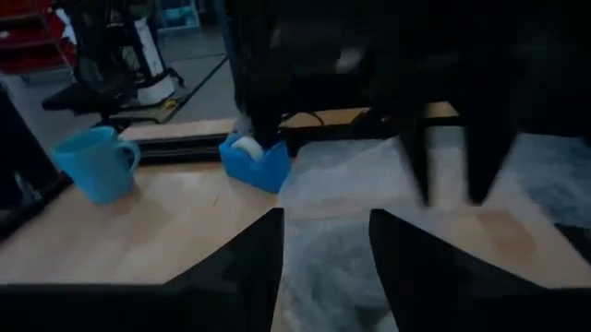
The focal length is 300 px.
Query: If the mug were pushed to the right in the image, would it end up nearer the photo's centre?
[A] yes
[B] no
Result: [A] yes
Query: If the left half of the photo were blacked out, could you still see the mug?
[A] yes
[B] no
Result: [B] no
Query: Is the handle more or less of a hazard to an arm working on the right side of the view than to one on the left?
[A] less
[B] more
Result: [A] less
